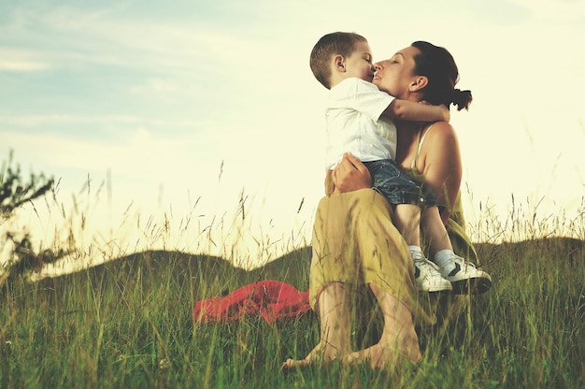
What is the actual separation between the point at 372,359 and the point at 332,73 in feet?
5.75

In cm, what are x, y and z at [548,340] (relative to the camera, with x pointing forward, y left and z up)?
(313, -125, -72)

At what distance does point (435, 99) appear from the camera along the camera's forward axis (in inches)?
136

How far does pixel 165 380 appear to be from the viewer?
271cm

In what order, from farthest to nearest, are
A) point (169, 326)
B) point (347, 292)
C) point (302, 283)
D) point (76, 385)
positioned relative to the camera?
1. point (302, 283)
2. point (169, 326)
3. point (347, 292)
4. point (76, 385)

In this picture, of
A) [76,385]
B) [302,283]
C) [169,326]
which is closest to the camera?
[76,385]

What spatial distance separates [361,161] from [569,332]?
1.40 metres

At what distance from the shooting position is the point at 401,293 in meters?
2.81

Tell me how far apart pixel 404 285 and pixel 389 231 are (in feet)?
0.81

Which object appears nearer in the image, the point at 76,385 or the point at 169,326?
the point at 76,385

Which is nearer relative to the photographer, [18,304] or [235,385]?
[235,385]

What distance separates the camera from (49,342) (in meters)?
3.47

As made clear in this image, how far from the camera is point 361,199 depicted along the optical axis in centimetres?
298

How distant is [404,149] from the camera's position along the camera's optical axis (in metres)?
3.38

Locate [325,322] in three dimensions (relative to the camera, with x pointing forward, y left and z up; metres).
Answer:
(2.94, -0.15, -0.59)

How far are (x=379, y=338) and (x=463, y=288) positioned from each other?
559 millimetres

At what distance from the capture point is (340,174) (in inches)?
124

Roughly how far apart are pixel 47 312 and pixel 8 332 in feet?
0.73

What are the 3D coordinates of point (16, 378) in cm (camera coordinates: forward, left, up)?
(271, 117, -78)

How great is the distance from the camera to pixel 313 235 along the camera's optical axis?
3121 mm

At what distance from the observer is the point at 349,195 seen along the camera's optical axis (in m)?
3.05

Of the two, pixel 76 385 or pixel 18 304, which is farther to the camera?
pixel 18 304

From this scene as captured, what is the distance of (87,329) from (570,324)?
2.60m
